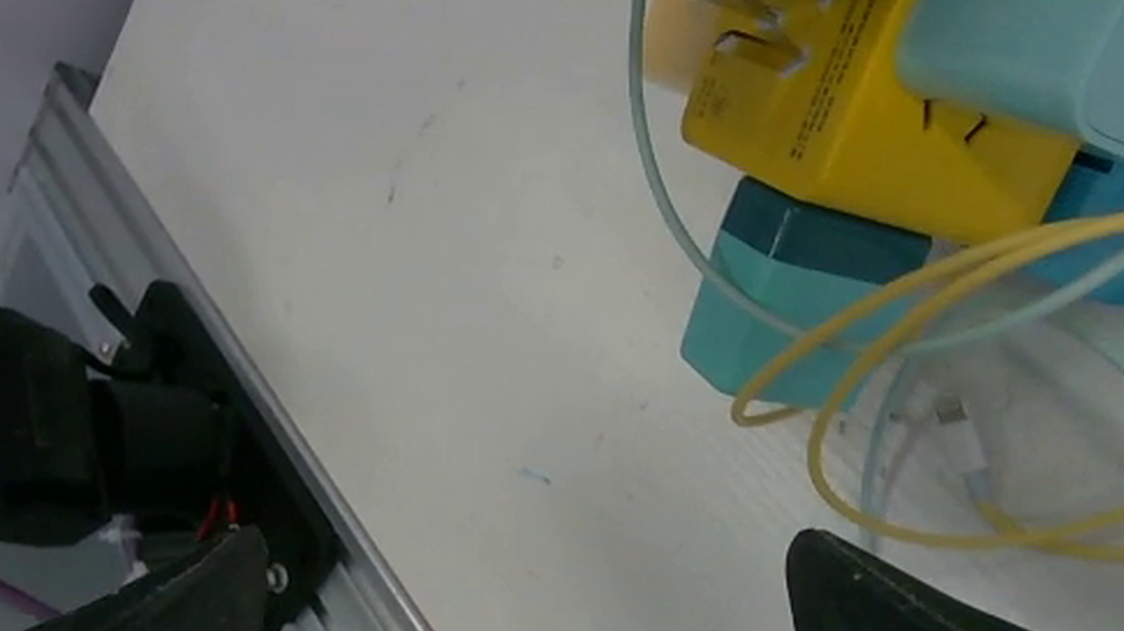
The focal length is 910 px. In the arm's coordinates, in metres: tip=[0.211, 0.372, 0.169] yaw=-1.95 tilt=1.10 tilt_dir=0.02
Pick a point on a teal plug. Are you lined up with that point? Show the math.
Teal plug: pixel (1067, 35)
Where the gripper would land, going straight down: (847, 539)
Error right in the image ≈ 0.078 m
Error up in the image ≈ 0.074 m
Image right, in the arm's axes = (cos(yaw), sin(yaw)) = (cos(-1.95), sin(-1.95)) = (-0.370, -0.929)
Image up, in the arm's axes = (-sin(yaw), cos(yaw)) = (0.929, -0.370)
Move = error right × image right + error up × image up = 0.078 × (-0.370, -0.929) + 0.074 × (0.929, -0.370) = (0.040, -0.100) m
New position = tip + move = (0.211, 0.372) + (0.040, -0.100) = (0.251, 0.272) m
Length of the move = √(0.040² + (-0.100)²) = 0.108 m
Lined up (within 0.02 m)? 0.108 ≥ 0.02, so no
